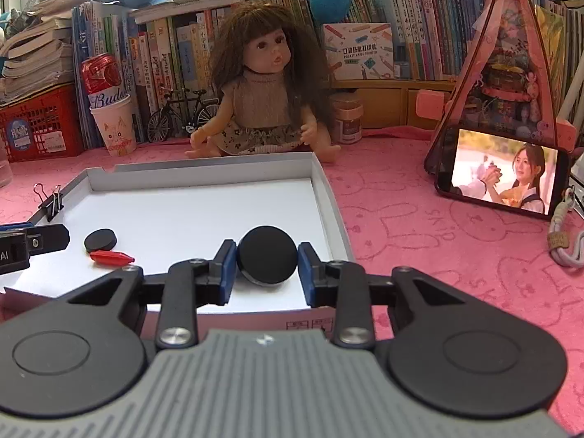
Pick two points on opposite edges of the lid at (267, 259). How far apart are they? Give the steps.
Real size ≈ 2.8 cm
Edge pixels: (267, 225), (267, 285)
Size in pixels = 285 − 225 = 60 px
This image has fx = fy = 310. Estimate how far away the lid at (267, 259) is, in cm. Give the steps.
Distance from the camera = focal length × real size / size in pixels = 310 × 2.8 / 60 = 14.5 cm
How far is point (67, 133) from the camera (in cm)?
53.3
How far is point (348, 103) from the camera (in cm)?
45.2
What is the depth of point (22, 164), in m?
0.540
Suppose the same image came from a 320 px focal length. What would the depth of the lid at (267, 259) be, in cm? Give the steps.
Distance from the camera = focal length × real size / size in pixels = 320 × 2.8 / 60 = 14.9 cm
